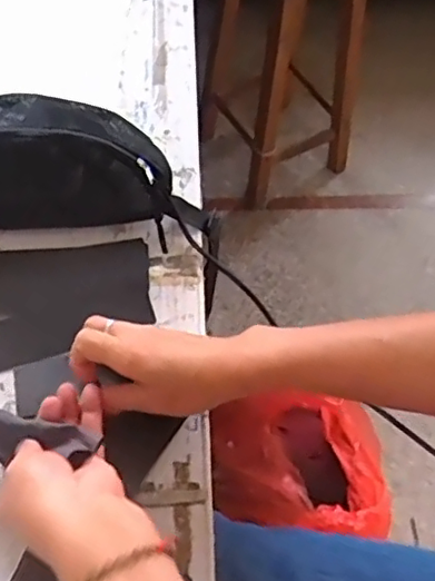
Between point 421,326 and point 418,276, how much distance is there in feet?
3.95

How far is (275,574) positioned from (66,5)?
704 mm

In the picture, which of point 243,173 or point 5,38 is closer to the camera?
point 5,38

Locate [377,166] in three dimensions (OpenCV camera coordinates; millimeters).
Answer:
(433, -338, 1725)

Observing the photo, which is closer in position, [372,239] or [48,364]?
[48,364]

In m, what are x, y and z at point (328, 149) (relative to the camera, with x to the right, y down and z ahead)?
(0.286, -0.364, 1.634)

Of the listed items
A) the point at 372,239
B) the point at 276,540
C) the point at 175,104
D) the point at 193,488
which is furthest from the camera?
the point at 372,239

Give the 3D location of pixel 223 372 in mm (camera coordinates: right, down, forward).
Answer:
(4, 58, 483)

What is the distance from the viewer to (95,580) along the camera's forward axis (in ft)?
1.19

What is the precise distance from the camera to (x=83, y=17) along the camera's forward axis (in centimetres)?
80.4

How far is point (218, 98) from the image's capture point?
5.117ft

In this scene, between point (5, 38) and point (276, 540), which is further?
point (5, 38)

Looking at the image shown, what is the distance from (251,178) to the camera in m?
1.62

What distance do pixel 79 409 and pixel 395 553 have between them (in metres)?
0.31

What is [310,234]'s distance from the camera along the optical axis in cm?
161.8

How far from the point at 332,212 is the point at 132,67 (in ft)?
3.10

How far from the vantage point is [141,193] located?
61.5 cm

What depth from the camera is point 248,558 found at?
1.863 ft

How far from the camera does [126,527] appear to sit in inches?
15.29

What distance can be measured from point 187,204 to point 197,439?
230 millimetres

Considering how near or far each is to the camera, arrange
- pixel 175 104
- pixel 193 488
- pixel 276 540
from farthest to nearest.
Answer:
pixel 175 104
pixel 276 540
pixel 193 488

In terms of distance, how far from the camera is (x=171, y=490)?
20.50 inches
